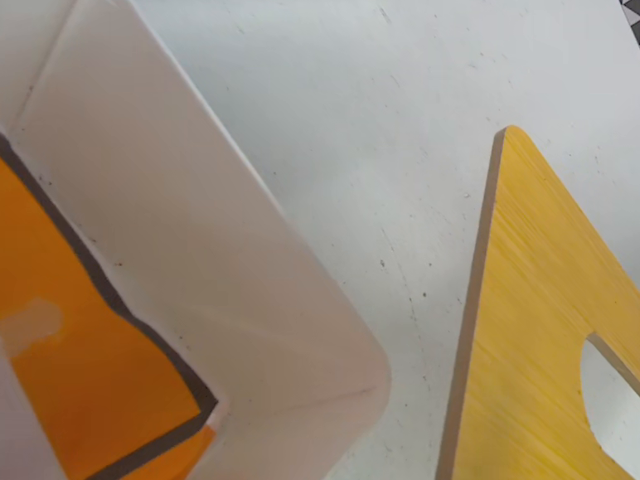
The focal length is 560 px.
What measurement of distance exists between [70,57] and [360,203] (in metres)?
0.145

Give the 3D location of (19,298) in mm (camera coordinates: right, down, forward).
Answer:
(-58, 11, 156)

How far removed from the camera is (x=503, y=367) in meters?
0.119

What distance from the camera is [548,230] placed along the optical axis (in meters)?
0.151

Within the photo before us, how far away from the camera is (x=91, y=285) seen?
16.2 cm

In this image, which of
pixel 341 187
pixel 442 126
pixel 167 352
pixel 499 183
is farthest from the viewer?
pixel 442 126

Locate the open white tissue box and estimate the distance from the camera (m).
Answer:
(228, 228), 0.186 m

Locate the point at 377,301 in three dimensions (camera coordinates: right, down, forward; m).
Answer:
(0.029, 0.030, 0.291)

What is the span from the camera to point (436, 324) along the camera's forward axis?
303mm

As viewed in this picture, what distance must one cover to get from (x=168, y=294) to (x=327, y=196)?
9.0cm

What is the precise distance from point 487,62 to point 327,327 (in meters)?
0.268

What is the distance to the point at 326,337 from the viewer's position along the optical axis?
7.06 inches

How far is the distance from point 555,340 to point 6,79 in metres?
0.155

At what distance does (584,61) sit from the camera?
0.446 metres

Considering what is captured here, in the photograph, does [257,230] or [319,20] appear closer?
[257,230]

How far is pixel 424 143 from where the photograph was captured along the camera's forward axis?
331mm

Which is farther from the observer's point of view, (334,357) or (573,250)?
(334,357)

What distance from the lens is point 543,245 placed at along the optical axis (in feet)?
0.481
